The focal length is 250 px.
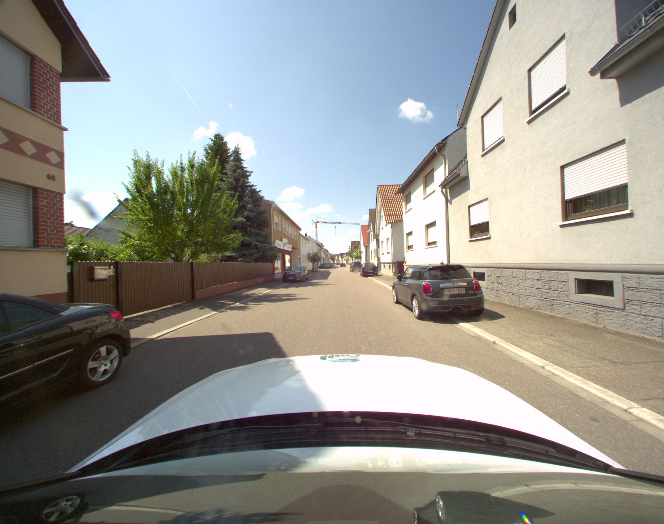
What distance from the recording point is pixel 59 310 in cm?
295

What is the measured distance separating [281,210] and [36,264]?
23.2m

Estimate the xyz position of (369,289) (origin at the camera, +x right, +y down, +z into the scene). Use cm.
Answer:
(178, 157, 1352)

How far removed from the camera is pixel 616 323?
472 cm

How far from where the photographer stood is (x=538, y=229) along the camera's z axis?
6483mm

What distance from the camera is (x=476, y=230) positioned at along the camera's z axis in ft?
32.2

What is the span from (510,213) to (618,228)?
2.93 meters

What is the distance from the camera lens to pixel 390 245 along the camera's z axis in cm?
2449

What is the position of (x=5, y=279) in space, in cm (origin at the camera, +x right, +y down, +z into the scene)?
(-623, 36, 468)

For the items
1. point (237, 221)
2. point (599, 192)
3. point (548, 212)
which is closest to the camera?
point (599, 192)

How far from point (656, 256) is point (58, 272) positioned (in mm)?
11643

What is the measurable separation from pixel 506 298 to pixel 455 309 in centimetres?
261

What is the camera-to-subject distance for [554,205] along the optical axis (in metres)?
5.96

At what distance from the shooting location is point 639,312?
431 cm

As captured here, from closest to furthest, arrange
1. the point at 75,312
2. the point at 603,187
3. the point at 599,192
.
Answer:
the point at 75,312 < the point at 603,187 < the point at 599,192

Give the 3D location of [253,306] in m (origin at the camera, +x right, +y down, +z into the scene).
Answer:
(-3.04, 1.67, 9.06)

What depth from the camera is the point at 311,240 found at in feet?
211

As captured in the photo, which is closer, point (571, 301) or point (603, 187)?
point (603, 187)

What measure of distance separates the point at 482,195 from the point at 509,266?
2.81 meters

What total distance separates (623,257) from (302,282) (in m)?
17.8

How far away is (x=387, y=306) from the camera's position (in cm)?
840

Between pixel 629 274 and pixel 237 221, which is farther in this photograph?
pixel 237 221
